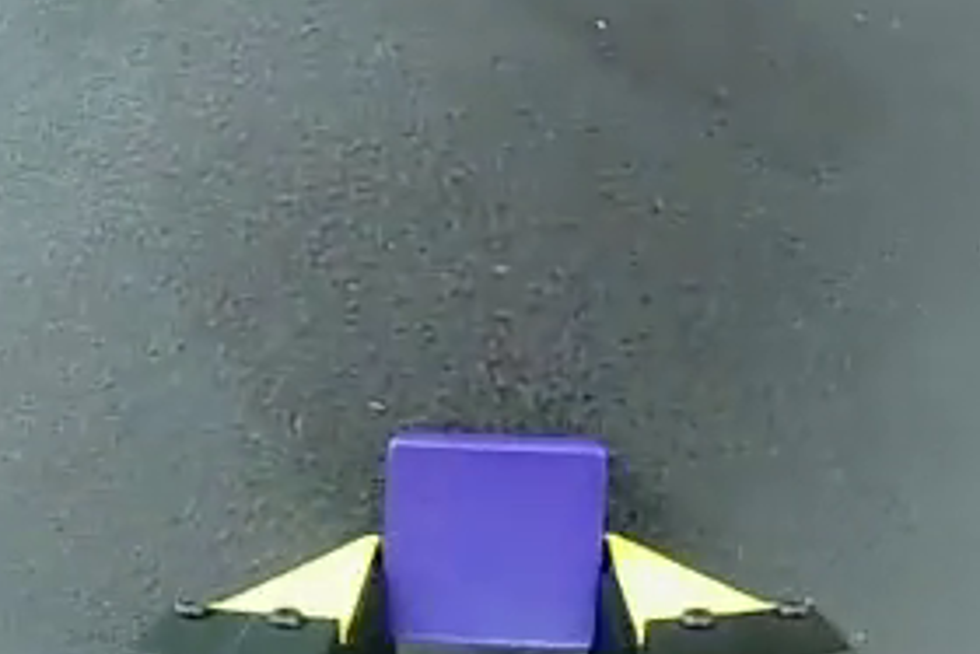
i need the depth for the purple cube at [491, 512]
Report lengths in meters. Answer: 0.095 meters
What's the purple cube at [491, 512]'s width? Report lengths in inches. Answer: 1.2 inches
